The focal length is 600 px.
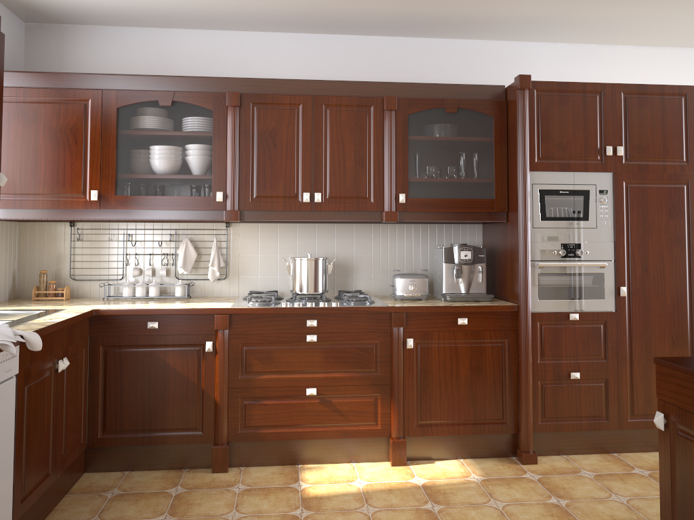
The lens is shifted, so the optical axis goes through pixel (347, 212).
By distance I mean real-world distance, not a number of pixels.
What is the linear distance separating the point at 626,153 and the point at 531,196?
1.96ft

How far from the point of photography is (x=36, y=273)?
138 inches

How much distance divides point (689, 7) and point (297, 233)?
2.56 meters

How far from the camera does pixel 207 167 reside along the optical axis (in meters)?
3.19

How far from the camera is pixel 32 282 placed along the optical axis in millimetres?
3504

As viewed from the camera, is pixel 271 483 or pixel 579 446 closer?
pixel 271 483

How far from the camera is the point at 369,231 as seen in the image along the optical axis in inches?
147

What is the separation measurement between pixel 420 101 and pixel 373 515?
208cm

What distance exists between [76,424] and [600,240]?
9.25 ft

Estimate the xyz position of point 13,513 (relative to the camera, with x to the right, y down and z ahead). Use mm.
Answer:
(-1197, 1083, 2149)

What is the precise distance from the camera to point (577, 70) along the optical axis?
12.8 ft

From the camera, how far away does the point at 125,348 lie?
9.82 ft

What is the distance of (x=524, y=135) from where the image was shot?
3174 mm

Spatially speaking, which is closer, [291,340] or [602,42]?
[291,340]

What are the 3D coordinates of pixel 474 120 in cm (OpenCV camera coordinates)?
(71, -51, 335)

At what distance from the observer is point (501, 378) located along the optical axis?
125 inches

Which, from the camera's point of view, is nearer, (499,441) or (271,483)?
(271,483)

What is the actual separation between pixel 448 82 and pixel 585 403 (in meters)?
2.05

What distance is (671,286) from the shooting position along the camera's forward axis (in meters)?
3.30

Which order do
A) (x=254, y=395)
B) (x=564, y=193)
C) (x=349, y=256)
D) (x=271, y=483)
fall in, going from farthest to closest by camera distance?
(x=349, y=256) > (x=564, y=193) > (x=254, y=395) > (x=271, y=483)

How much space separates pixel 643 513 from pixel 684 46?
9.68ft

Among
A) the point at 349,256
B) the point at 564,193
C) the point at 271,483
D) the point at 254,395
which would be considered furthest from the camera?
the point at 349,256

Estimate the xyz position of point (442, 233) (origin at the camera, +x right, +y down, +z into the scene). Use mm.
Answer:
(603, 133, 3770)
